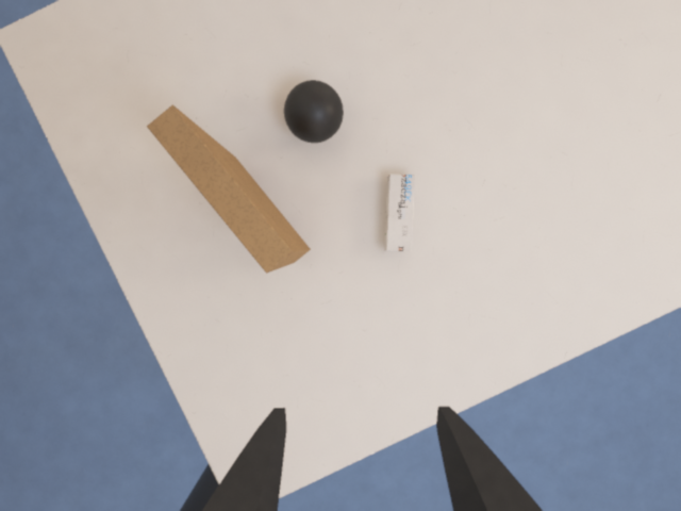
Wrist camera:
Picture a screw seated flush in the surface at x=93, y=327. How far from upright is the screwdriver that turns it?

~0°

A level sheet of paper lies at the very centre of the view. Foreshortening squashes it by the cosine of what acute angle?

~1°

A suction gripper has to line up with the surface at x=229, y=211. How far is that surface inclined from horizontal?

~0°

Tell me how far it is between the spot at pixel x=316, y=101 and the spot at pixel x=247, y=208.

~15 cm

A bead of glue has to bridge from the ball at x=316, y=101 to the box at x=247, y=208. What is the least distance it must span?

~6 cm

